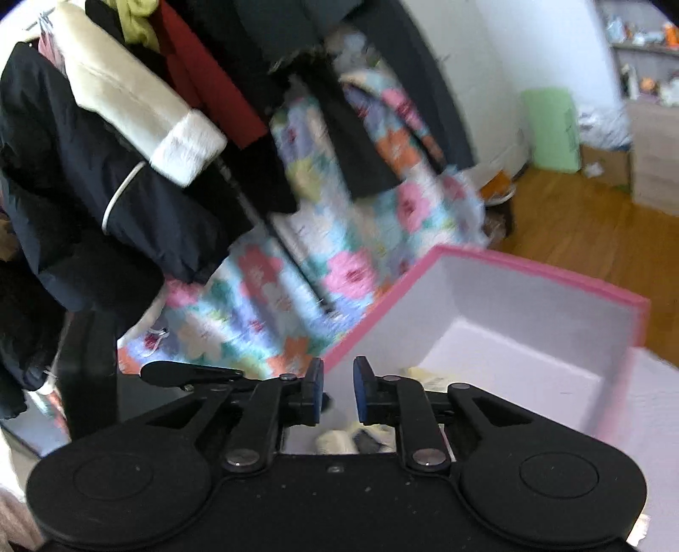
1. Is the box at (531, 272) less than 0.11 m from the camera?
Nope.
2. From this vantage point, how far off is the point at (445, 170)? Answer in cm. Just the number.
99.0
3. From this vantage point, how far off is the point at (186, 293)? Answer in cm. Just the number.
74.9
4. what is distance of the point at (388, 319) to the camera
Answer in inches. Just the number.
11.8
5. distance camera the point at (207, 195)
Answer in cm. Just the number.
48.7
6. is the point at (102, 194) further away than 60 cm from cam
Nope.
